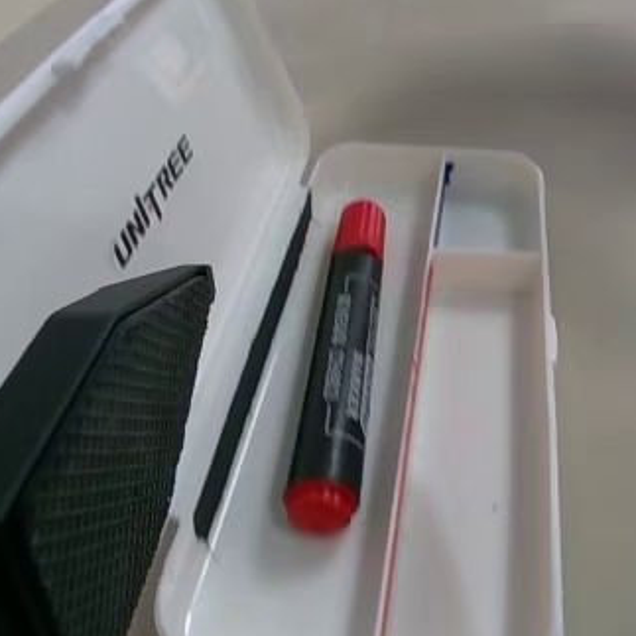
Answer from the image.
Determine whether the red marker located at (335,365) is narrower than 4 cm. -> yep
